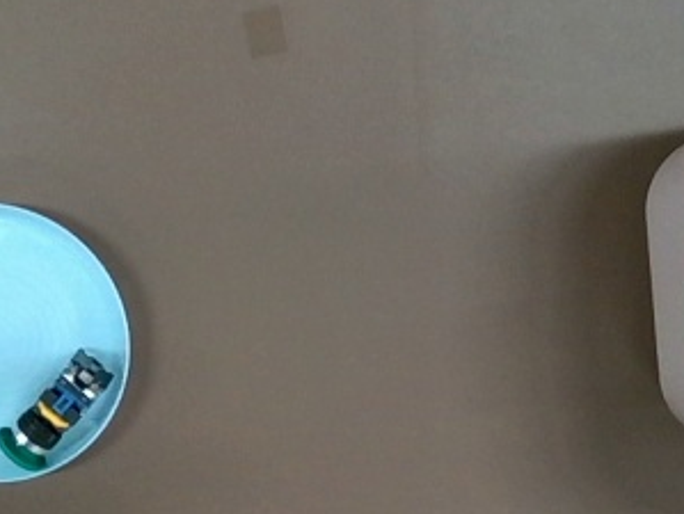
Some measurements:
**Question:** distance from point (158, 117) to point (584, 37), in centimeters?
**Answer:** ~27.4 centimeters

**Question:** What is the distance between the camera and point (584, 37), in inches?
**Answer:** ~22.8 inches

